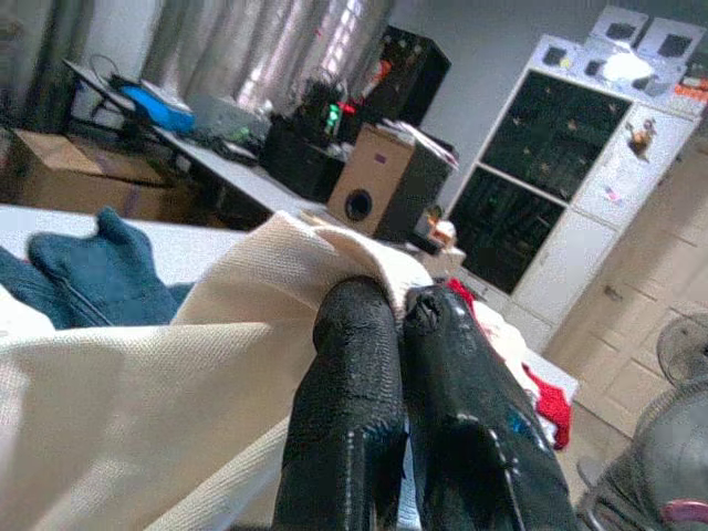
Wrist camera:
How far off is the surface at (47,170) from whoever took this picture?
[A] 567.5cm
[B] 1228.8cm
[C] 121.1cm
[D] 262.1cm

C

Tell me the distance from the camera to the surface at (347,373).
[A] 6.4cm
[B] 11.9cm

A

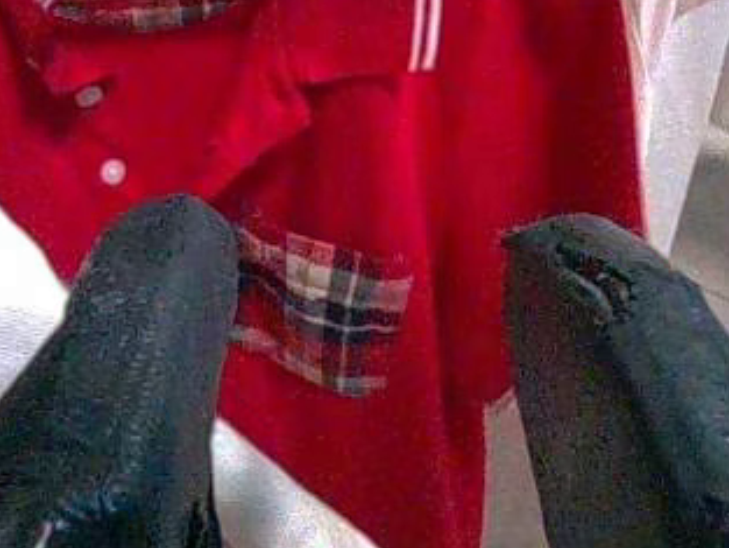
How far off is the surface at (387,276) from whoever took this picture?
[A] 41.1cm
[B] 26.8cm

A

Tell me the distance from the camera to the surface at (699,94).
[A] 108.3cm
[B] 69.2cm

B

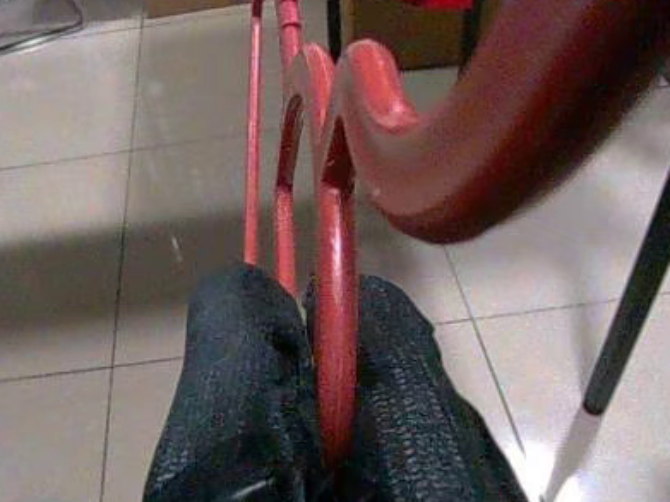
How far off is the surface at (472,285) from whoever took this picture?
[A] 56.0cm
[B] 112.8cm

B

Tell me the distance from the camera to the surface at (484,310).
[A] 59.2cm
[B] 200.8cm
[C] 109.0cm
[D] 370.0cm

C

